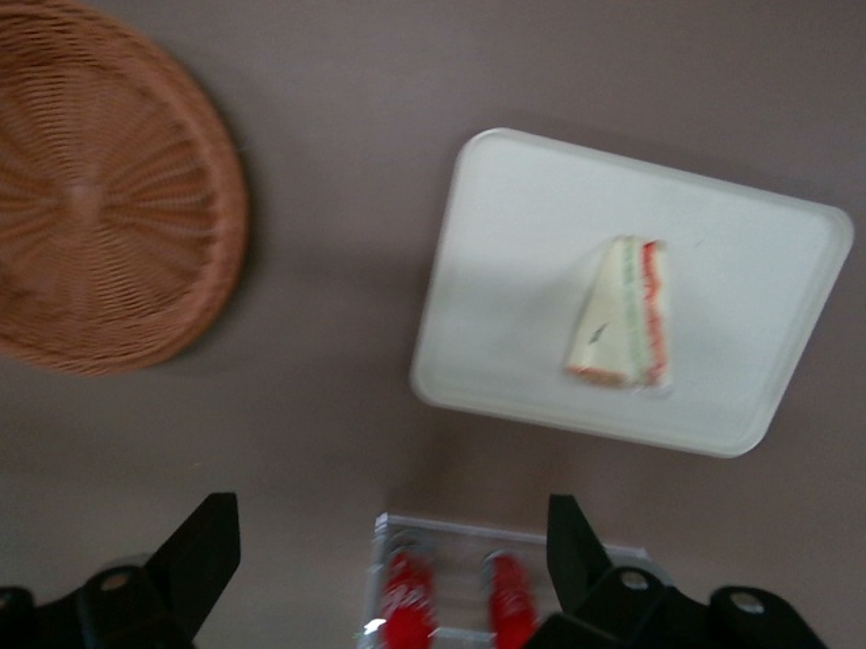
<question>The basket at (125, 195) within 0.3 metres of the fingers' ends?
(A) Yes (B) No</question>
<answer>(B)</answer>
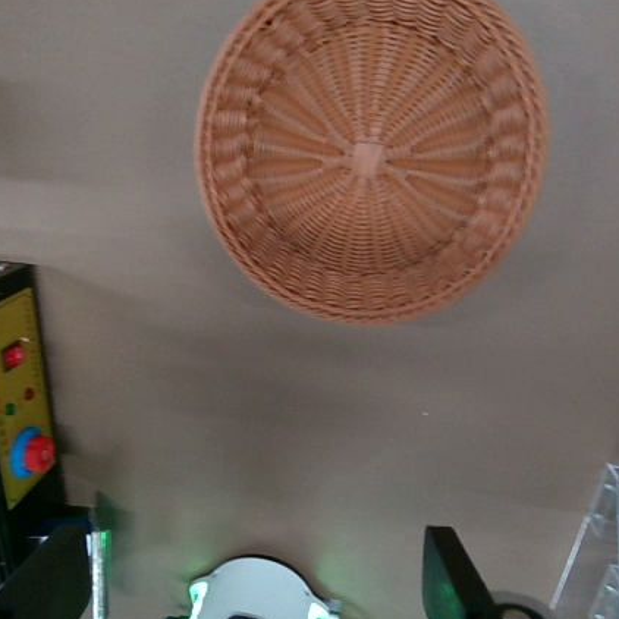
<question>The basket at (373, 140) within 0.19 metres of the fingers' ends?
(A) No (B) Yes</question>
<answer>(A)</answer>
